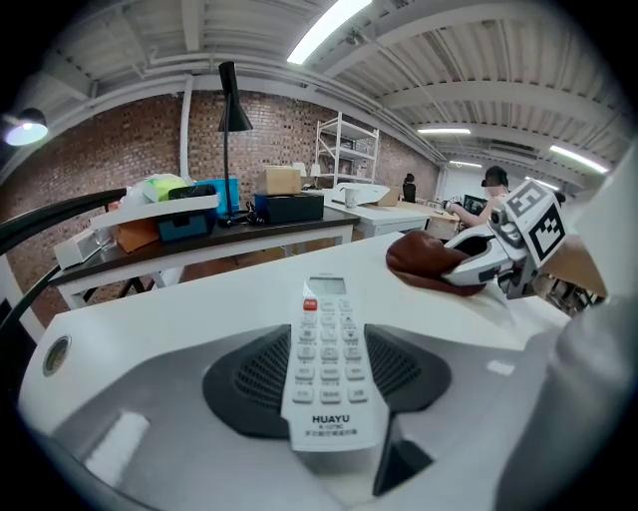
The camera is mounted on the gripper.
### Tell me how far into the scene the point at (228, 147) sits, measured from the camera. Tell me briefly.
1.77 m from the camera.

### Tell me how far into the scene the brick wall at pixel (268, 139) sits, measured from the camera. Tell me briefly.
2.01 m from the camera.

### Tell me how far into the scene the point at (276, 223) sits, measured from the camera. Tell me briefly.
0.45 m from the camera.

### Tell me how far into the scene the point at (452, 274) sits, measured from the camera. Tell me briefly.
0.17 m from the camera.

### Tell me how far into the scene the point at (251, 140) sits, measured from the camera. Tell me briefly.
1.89 m from the camera.

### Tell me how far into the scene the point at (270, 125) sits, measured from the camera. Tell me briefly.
1.92 m from the camera.

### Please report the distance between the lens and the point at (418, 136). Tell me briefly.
3.16 m from the camera.

